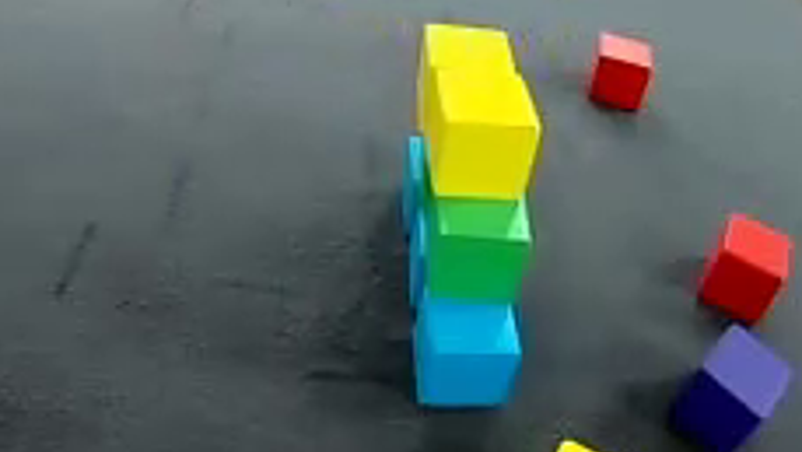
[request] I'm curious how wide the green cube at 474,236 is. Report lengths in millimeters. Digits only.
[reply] 32
